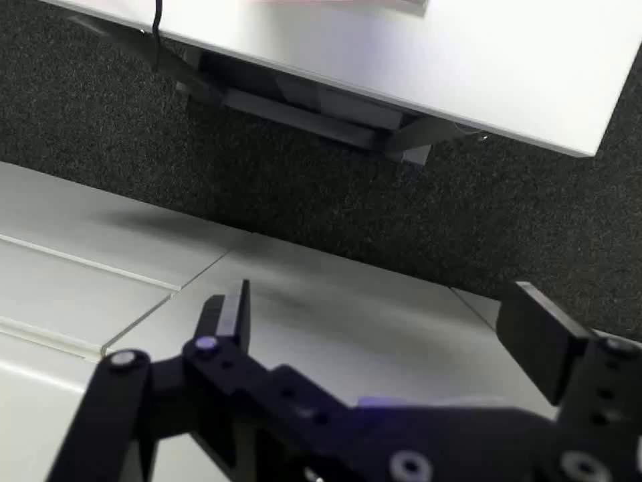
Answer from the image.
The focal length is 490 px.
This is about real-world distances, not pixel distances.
dist the spot at pixel (372, 268) to the spot at pixel (301, 240)	18.2 cm
the spot at pixel (594, 112) distance from lens	41.7 cm
the spot at pixel (19, 444) depth (from camera)	30.3 cm
more distant of the spot at pixel (372, 268) / the spot at pixel (52, 410)	the spot at pixel (372, 268)
the spot at pixel (632, 133) camera range	110.1 cm
the spot at pixel (301, 240) range from camera	118.6 cm
the spot at pixel (336, 163) observed depth	114.1 cm
